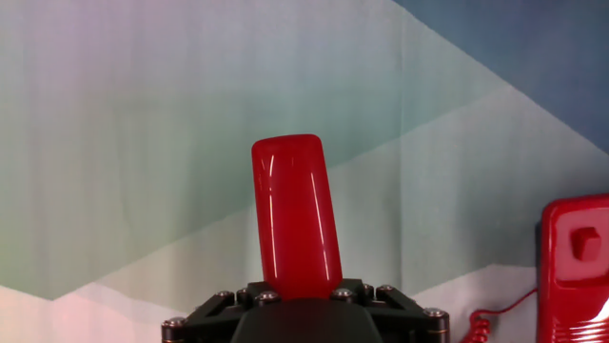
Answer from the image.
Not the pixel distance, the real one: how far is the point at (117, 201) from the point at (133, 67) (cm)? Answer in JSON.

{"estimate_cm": 10.2}

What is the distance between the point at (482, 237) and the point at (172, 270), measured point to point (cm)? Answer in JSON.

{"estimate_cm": 24.4}

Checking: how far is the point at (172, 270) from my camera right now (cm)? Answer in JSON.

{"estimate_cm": 33.9}

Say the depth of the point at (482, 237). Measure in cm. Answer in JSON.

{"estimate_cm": 33.6}

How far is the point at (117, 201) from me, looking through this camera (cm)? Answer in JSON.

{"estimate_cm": 33.1}

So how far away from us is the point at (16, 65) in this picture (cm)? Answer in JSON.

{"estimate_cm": 31.6}

